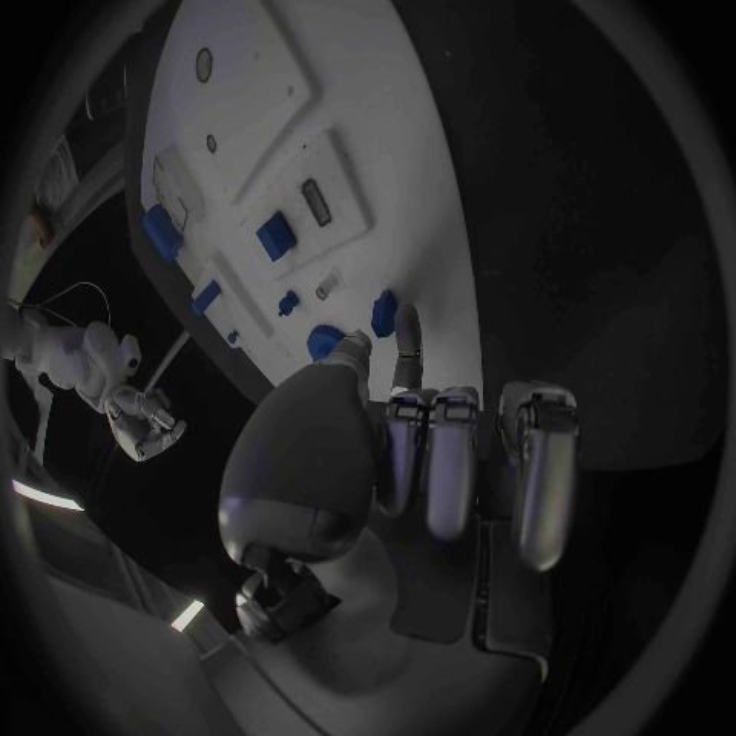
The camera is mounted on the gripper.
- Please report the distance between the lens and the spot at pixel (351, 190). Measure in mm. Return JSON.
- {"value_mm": 96}
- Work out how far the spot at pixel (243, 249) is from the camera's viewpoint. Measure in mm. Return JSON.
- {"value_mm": 167}
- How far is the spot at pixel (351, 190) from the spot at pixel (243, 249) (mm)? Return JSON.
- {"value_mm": 136}
